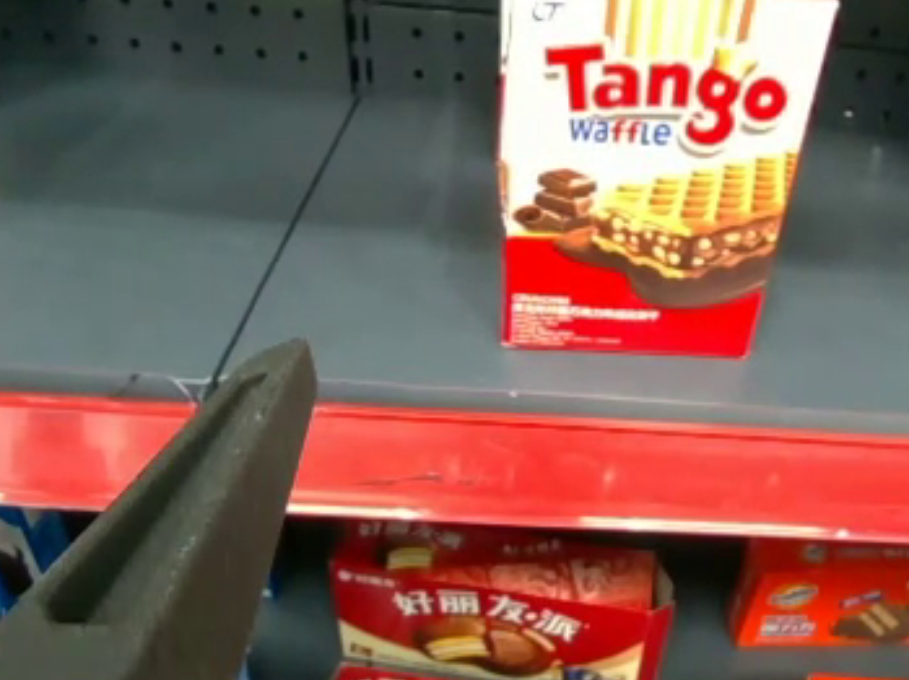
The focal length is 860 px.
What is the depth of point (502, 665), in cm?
63.0
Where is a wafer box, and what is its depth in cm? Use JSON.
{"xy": [666, 151], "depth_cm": 27.6}
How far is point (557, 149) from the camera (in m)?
0.273
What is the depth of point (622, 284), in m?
0.306
